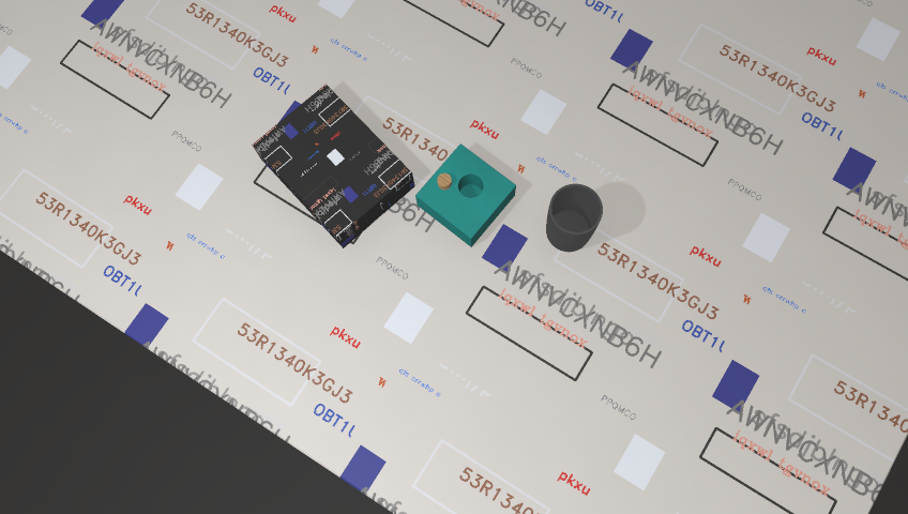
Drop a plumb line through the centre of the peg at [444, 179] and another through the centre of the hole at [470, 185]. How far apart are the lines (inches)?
1.3
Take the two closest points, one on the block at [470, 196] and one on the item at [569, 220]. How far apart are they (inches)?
2.0
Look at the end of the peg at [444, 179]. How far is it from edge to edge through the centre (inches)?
0.7
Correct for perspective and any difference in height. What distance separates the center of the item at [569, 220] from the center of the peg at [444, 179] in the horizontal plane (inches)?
6.3
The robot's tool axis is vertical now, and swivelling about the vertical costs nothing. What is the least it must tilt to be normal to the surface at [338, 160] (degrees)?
0
